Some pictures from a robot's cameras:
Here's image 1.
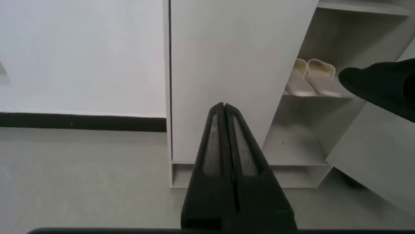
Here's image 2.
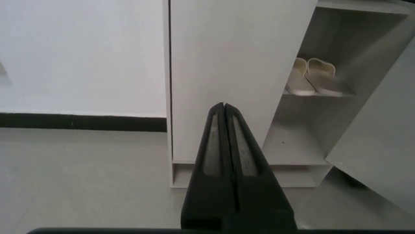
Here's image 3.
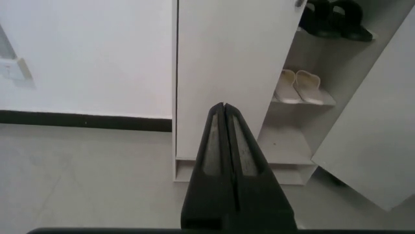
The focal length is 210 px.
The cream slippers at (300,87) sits 0.61 m from the camera.
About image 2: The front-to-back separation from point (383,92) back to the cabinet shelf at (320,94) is 0.07 m.
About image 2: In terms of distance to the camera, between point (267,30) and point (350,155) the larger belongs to point (350,155).
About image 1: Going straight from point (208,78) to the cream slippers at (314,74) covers 0.33 m.
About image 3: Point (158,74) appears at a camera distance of 0.70 m.
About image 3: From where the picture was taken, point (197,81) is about 0.44 m away.
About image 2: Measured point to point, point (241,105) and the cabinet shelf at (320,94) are 0.21 m apart.
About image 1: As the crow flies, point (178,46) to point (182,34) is 0.02 m.
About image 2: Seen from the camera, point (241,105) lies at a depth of 0.42 m.
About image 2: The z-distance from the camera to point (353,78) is 0.52 m.
